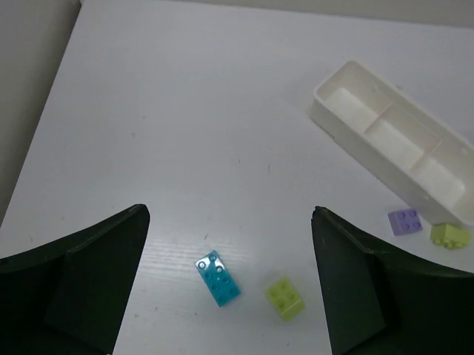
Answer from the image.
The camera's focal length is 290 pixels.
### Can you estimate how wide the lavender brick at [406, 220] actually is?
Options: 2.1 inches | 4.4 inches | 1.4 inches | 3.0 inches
1.4 inches

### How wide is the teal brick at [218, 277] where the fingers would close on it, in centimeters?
3.2 centimeters

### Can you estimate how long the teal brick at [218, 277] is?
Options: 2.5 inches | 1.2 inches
2.5 inches

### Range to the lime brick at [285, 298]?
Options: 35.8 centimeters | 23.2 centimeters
35.8 centimeters

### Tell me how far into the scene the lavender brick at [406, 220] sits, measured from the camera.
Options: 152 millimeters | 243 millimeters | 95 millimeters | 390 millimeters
390 millimeters

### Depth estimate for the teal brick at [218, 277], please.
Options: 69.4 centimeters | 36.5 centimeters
36.5 centimeters

